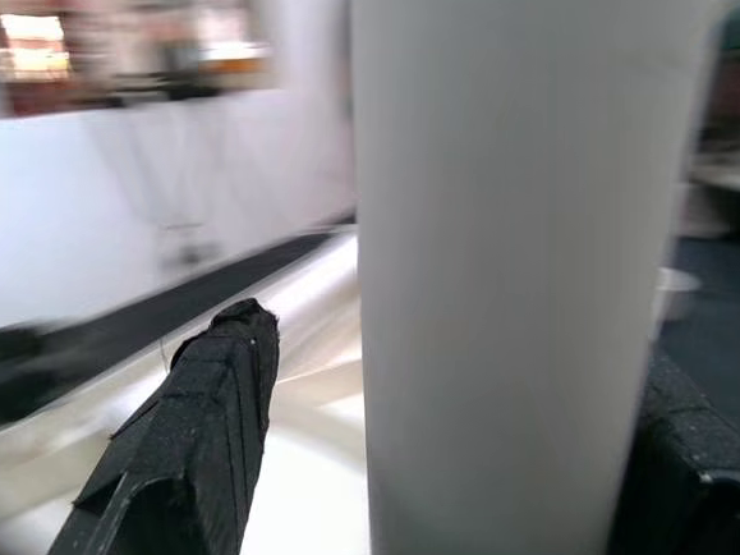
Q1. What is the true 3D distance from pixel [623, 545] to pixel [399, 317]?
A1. 1.7 inches

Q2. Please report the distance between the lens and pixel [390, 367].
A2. 2.6 inches

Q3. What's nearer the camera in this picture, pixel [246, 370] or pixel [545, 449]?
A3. pixel [545, 449]

